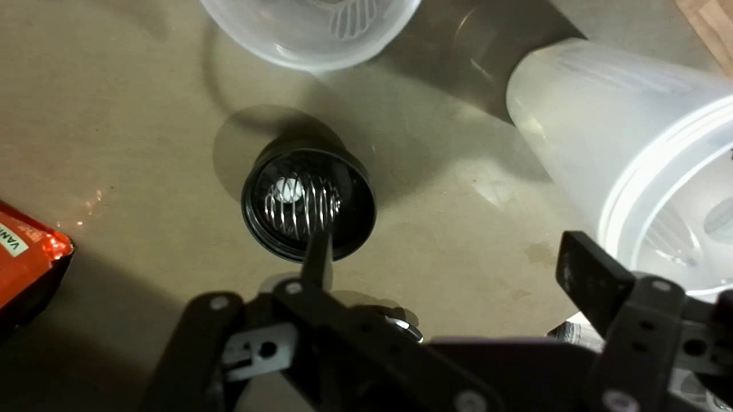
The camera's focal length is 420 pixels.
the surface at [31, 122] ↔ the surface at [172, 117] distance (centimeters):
11
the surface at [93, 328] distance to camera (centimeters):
43
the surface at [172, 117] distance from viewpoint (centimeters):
31
